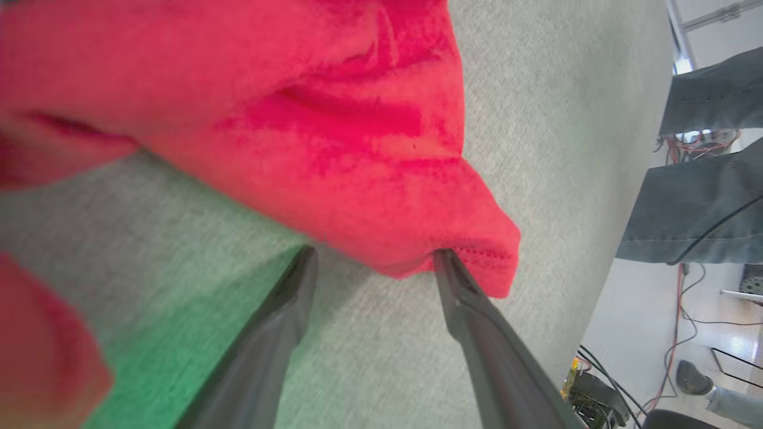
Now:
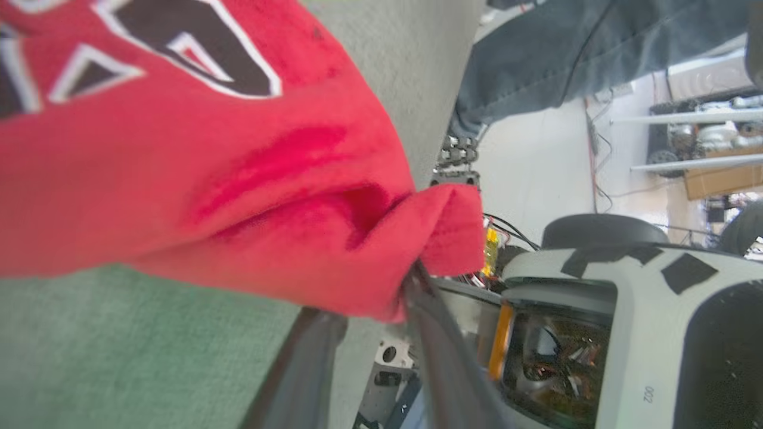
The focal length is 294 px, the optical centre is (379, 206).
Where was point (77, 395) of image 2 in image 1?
out of view
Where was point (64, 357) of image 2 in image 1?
out of view
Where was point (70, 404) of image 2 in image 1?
out of view
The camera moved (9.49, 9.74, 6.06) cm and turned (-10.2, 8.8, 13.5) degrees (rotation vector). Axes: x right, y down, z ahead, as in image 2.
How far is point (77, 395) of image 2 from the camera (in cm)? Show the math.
Match in image 1: out of view, so can't triangulate
Depth: about 9.1 cm
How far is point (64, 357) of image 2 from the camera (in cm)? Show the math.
Match in image 1: out of view, so can't triangulate
Depth: about 8.8 cm
